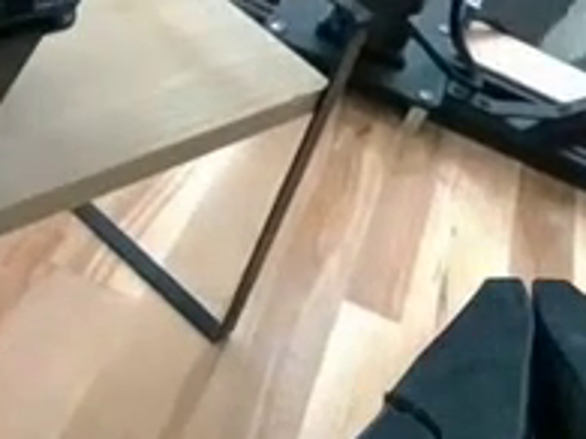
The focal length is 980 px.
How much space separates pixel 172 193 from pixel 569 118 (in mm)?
291

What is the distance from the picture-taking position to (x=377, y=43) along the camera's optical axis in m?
0.660

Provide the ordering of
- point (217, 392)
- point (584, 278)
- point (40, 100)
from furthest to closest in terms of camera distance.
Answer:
point (584, 278) → point (217, 392) → point (40, 100)

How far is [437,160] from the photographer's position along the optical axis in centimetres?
64.3

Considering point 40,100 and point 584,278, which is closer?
point 40,100

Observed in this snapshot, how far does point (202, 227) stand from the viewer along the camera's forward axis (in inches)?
20.61

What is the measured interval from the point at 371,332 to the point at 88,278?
14.0cm

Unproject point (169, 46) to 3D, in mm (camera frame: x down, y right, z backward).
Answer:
(-63, -43, -360)

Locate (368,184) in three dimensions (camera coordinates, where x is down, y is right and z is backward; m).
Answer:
(-0.021, 0.047, -0.597)

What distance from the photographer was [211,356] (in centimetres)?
46.0

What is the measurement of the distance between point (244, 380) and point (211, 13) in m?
0.168

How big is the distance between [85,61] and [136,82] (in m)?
0.018

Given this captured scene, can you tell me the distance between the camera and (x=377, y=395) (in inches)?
18.62

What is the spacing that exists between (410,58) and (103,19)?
0.351m

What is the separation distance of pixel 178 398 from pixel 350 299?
0.386 feet

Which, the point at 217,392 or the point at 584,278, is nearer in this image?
the point at 217,392

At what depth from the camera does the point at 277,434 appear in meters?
0.439

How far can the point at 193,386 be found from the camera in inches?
17.55

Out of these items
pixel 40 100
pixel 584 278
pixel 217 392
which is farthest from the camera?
pixel 584 278

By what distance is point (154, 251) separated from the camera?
49.9 centimetres

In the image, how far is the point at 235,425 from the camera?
43.6 centimetres

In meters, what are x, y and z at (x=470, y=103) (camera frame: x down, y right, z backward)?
(-0.081, 0.124, -0.667)
